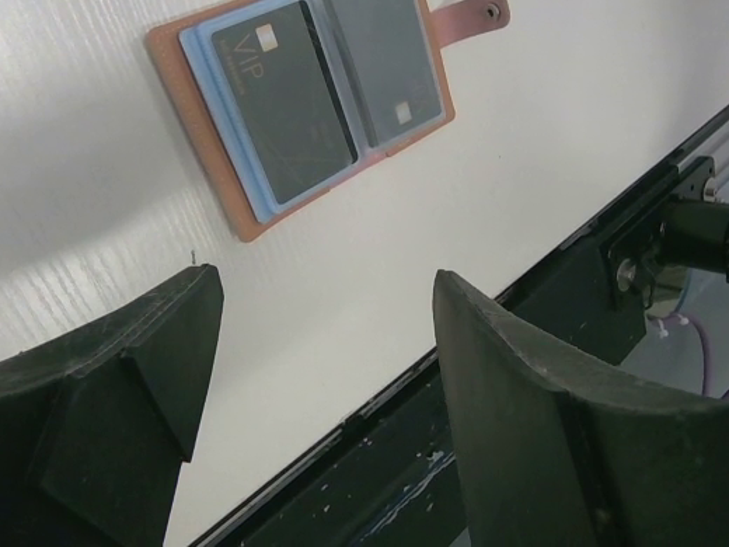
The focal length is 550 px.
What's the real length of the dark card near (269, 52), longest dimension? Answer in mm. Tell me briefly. Around 84 mm, longest side.
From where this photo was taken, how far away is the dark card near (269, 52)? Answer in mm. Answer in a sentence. I'd estimate 254 mm.
